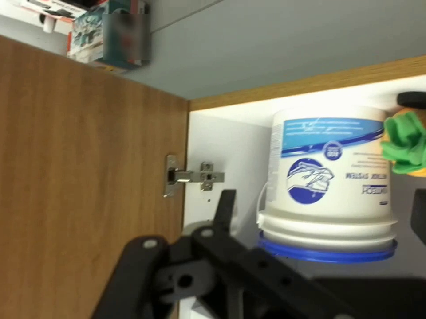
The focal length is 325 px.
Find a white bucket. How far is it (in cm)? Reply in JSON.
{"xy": [336, 181], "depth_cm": 38.9}
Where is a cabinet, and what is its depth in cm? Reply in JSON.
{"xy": [352, 79], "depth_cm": 31.9}
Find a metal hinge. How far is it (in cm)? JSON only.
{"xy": [208, 176], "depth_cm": 49.2}
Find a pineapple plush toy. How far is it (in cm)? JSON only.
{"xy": [422, 144], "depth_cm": 31.0}
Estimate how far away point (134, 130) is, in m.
0.388
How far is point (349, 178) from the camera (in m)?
0.389
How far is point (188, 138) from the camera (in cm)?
47.8
